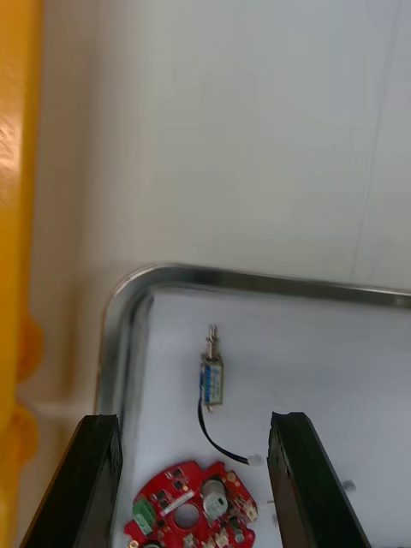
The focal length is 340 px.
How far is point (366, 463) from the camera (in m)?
0.261
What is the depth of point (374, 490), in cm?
26.5
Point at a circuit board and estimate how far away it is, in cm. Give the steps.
Location: (189, 514)
Edges: (134, 504), (255, 504)
Apparent size = 255 - 134 = 121 px
Actual size ≈ 8.7 cm
Depth = focal length × actual size / apparent size = 340 × 8.7 / 121 = 24.4 cm
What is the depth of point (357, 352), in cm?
24.9
